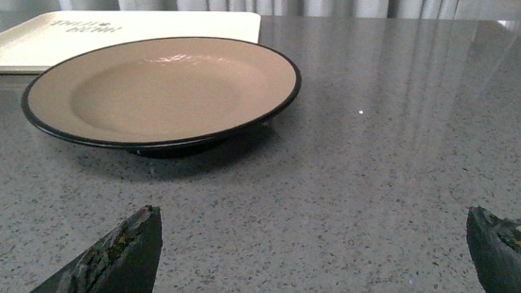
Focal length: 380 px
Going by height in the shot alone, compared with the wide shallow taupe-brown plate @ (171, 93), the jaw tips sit lower.
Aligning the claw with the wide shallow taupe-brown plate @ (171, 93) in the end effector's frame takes 109 mm to the left and 78 mm down.
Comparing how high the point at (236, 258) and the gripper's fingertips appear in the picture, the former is lower.
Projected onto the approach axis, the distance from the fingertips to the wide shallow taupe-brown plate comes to 257 mm.
